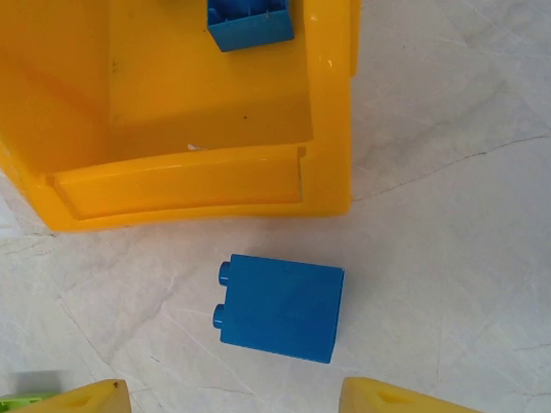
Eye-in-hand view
Query: Would turning the camera to the right make the orange bin at [110, 107] drift toward the edge of the frame?
A: no B: yes
Result: B
Query: Which half of the photo could be discarded by mistake without losing the part of the orange bin at [110, 107], right or left?
A: left B: right
Result: B
